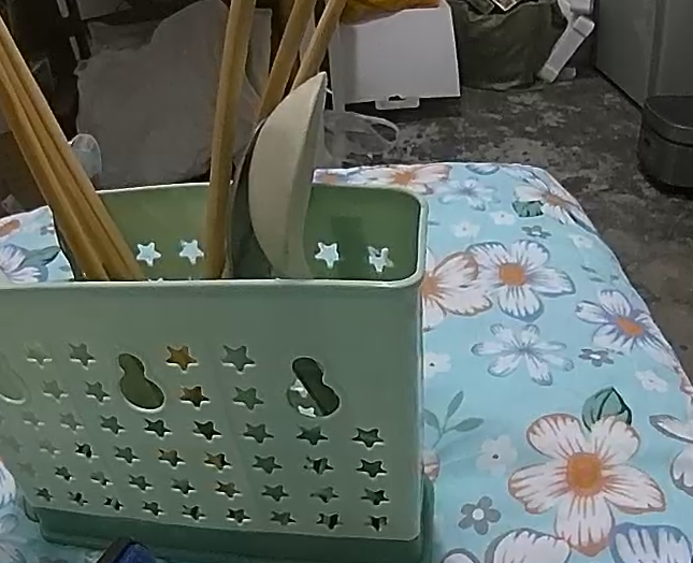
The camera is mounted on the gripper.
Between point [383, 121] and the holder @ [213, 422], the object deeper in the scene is point [383, 121].
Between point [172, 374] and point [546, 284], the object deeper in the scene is point [546, 284].
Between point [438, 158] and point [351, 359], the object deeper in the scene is point [438, 158].
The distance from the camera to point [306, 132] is 0.172 metres.
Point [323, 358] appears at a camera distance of 0.192 metres.
